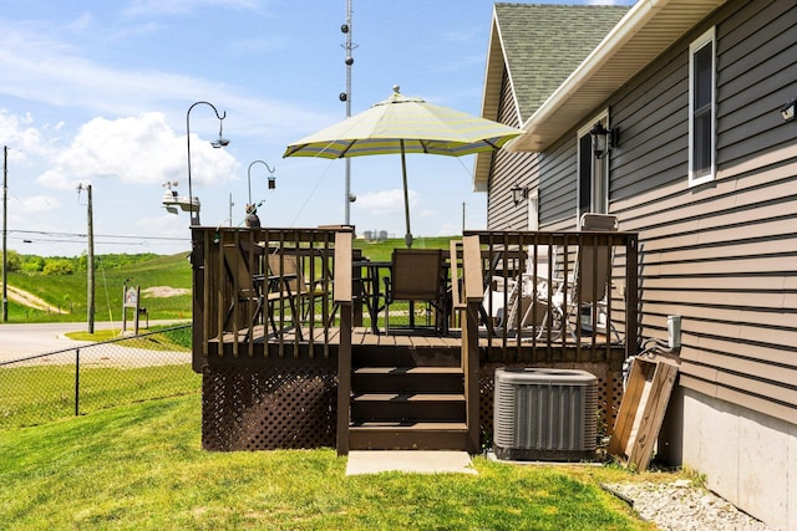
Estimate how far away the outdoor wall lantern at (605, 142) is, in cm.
799.6
